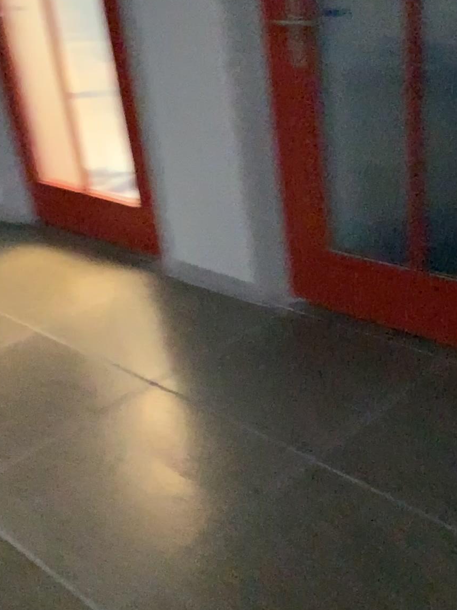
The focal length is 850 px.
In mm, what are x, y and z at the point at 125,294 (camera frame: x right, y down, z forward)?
(-405, -41, 3405)

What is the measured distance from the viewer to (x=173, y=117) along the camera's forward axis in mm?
3184

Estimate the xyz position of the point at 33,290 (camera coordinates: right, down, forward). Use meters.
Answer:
(-0.80, -0.06, 3.55)

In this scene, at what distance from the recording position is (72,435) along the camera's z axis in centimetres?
254

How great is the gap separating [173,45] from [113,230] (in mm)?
1041

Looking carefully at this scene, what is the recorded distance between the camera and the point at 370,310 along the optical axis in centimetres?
286

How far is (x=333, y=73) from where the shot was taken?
10.4ft

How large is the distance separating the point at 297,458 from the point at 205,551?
402 millimetres

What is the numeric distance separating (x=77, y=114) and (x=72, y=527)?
223 cm

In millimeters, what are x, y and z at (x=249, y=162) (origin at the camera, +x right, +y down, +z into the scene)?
(74, -493, 2956)

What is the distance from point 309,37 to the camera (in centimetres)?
266

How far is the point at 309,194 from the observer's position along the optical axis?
2.88 m

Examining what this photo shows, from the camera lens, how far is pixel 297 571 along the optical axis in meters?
1.90

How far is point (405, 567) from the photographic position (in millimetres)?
1859

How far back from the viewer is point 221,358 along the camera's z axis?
2.84 m
